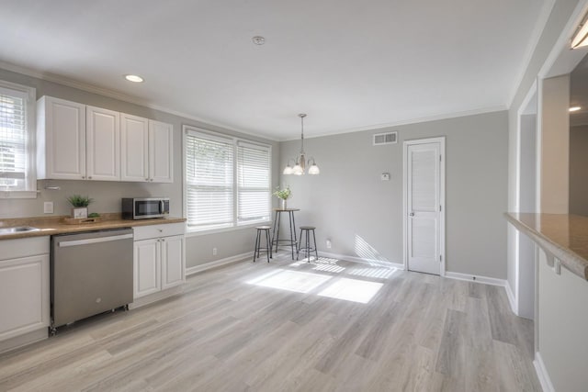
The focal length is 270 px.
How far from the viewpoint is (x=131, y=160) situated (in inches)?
134

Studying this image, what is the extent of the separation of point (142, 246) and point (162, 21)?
2382mm

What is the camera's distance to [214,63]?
2648mm

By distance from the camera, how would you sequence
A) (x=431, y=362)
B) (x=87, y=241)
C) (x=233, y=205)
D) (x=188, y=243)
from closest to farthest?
(x=431, y=362), (x=87, y=241), (x=188, y=243), (x=233, y=205)

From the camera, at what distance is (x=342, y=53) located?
8.04 feet

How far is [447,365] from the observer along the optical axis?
2.13 m

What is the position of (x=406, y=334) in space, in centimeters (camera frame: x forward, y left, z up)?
(259, -107, -132)

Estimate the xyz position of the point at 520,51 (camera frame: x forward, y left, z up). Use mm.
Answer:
(2412, -2005, 1277)

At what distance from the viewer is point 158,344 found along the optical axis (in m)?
2.40

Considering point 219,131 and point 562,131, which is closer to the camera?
point 562,131

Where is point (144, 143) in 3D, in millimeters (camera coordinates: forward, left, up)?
(3539, 1939, 680)

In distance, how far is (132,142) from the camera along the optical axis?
3410 mm

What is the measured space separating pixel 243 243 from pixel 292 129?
96.5 inches

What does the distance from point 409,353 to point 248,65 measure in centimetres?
299

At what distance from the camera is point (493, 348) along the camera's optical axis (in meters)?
2.36

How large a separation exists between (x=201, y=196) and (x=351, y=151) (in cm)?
288

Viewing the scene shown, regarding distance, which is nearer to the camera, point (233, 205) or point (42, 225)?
point (42, 225)

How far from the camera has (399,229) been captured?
474 centimetres

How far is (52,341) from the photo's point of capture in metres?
2.46

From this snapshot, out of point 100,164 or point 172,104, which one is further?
point 172,104

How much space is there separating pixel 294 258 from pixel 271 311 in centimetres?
239

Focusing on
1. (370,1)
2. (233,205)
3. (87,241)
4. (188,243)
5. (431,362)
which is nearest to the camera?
(370,1)

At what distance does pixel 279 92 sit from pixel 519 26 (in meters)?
2.30
